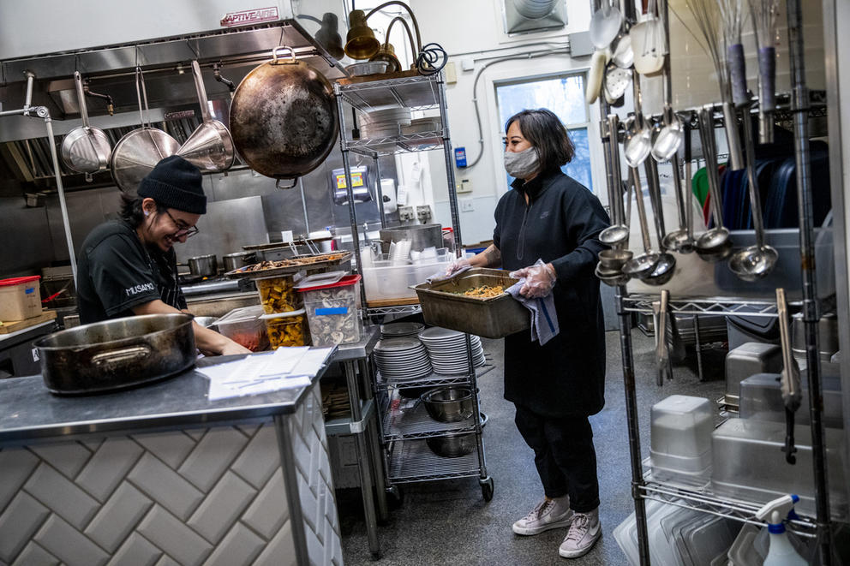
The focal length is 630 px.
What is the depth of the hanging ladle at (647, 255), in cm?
165.3
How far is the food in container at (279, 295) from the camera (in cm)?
256.2
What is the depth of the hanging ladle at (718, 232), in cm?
150.1
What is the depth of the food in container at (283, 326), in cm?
259.0
